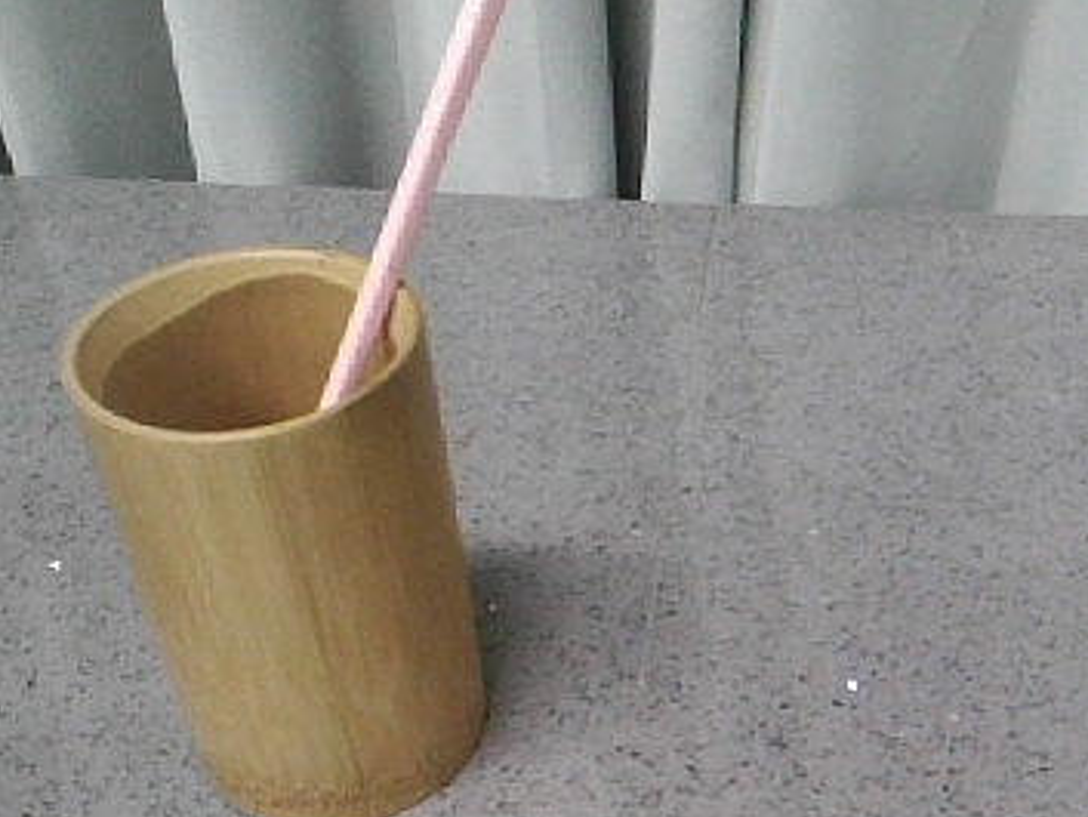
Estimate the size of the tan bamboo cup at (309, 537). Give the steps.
Actual span ≈ 14.6 cm
Endpoints: (211, 257), (404, 807)
Apparent span = √((404 - 211)² + (807 - 257)²) = 583 px
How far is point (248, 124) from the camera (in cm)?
66.3
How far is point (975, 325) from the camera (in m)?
0.60
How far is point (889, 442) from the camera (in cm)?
54.3
